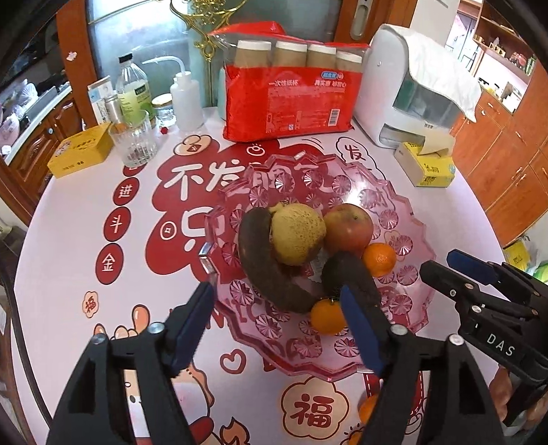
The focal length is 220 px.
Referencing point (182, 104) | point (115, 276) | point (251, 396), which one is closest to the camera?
point (251, 396)

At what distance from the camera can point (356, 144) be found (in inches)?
17.18

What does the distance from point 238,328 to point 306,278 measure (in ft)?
0.399

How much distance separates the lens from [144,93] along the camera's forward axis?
0.334 metres

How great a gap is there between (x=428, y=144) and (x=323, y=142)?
0.753 ft

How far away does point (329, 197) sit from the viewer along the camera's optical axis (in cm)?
30.2

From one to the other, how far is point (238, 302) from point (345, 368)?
4.50 inches

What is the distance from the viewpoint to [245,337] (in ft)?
0.513

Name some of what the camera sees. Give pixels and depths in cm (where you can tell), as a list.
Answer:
- dark avocado (346, 273): 21.2 cm
- pink glass fruit plate (413, 238)

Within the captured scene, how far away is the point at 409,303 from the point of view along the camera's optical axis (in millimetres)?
198

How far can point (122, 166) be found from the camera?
1.116ft

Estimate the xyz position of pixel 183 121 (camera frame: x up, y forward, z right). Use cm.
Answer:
(21.2, 38.8, -18.9)

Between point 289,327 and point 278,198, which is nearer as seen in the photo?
point 289,327

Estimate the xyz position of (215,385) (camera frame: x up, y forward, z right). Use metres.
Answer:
(-0.178, 0.180, -0.064)

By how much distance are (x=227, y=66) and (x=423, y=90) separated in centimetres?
38.2

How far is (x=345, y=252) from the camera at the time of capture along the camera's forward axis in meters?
0.231

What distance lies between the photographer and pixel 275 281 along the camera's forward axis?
20.4 cm

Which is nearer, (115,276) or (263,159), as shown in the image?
(115,276)
